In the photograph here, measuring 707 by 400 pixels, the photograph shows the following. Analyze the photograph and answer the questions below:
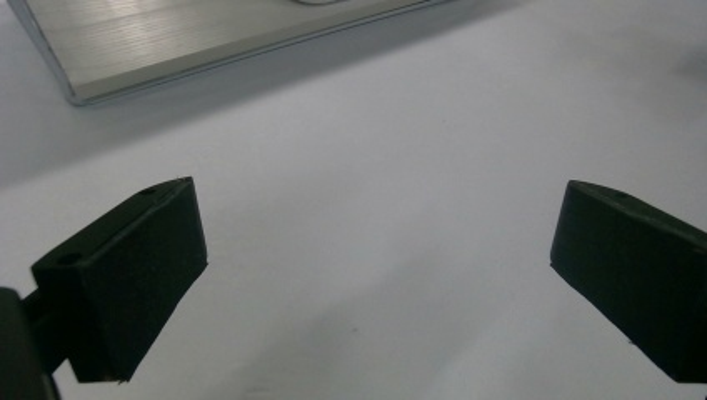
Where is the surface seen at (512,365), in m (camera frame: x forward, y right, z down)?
(0.144, 0.064, 0.066)

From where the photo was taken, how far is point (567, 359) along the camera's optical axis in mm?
148

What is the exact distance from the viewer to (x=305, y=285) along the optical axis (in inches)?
6.15

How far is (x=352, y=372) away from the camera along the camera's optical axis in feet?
0.446

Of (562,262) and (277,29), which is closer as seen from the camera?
(562,262)

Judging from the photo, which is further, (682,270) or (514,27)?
(514,27)

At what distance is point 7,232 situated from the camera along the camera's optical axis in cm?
15.6

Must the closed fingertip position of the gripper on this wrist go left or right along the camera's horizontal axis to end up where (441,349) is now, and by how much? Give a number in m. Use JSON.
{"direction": "right", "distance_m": 0.025}

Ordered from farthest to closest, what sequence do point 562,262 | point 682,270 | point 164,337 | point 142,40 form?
1. point 142,40
2. point 164,337
3. point 562,262
4. point 682,270

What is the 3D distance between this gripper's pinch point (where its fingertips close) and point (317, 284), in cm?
6.3

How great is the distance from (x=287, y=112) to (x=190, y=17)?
113 millimetres

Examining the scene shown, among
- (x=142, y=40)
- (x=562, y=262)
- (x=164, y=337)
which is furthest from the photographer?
(x=142, y=40)

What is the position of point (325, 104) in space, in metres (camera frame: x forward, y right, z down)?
(0.236, -0.018, -0.063)

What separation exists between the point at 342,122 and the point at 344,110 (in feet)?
0.038

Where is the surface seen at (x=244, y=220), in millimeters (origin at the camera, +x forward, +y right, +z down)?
(173, -52, 10)

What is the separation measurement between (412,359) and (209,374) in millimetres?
76

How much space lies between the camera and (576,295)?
0.549 feet

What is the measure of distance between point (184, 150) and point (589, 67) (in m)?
0.325

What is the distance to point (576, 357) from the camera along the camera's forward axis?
0.488ft

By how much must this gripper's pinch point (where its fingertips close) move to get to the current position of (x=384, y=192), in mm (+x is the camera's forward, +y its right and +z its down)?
(83, 7, -6)

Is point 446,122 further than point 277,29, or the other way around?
point 277,29

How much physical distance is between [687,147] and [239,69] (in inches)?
12.47

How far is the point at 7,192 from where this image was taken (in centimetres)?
16.9

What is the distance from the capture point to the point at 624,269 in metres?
0.075

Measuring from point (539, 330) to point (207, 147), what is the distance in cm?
18.8

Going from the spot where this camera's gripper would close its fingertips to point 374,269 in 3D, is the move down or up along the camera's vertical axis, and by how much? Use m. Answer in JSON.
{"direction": "down", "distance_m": 0.029}

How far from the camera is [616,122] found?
259 millimetres
